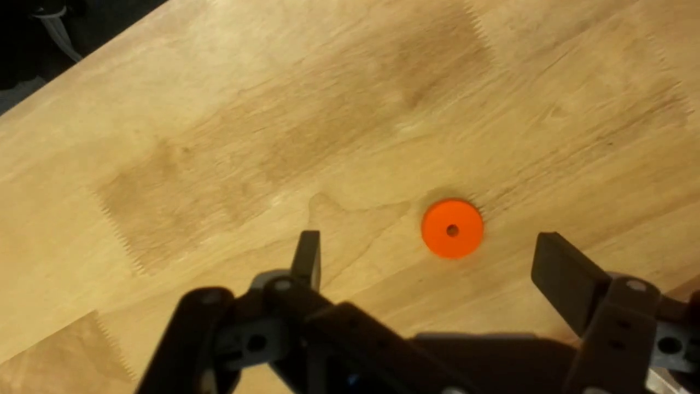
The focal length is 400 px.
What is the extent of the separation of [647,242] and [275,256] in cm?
23.2

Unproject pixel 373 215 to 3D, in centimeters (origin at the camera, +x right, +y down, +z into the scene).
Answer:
(1.4, 1.0, 25.9)

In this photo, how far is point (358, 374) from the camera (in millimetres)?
81

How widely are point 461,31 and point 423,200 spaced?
0.104 m

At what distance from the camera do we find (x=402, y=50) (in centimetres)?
24.5

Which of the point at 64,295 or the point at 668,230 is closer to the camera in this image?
the point at 668,230

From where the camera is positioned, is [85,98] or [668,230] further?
[85,98]

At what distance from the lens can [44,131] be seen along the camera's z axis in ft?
0.906

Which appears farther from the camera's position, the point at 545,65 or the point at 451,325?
the point at 451,325

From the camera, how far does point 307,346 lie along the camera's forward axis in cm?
9.6

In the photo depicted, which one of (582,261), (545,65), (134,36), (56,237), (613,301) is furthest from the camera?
(56,237)

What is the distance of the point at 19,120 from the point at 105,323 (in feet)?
0.504

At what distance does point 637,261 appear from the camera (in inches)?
9.70

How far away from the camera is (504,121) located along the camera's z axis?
244mm

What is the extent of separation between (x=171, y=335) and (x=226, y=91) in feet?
0.653

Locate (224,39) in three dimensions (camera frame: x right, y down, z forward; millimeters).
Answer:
(-81, -102, 256)

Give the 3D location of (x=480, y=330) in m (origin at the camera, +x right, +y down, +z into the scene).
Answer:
(0.084, 0.086, 0.261)

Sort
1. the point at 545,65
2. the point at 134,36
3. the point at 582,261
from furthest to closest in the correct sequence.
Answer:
the point at 134,36 → the point at 545,65 → the point at 582,261

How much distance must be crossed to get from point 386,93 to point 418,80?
2.1cm

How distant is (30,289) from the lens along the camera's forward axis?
293mm

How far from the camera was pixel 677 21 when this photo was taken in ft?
0.750

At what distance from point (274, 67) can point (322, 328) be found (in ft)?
0.670

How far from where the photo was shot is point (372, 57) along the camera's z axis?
9.75 inches
